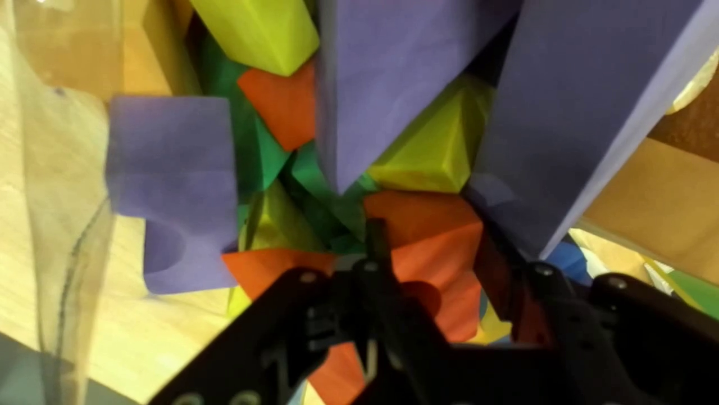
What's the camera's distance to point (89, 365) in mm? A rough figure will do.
334
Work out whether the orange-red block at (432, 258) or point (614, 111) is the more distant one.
orange-red block at (432, 258)
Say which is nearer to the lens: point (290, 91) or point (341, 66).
point (341, 66)
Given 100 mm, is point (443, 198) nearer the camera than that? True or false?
false
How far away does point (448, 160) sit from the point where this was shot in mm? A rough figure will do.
153
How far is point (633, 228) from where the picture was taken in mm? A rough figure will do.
137
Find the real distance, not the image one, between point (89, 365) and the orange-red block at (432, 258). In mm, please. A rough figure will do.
325
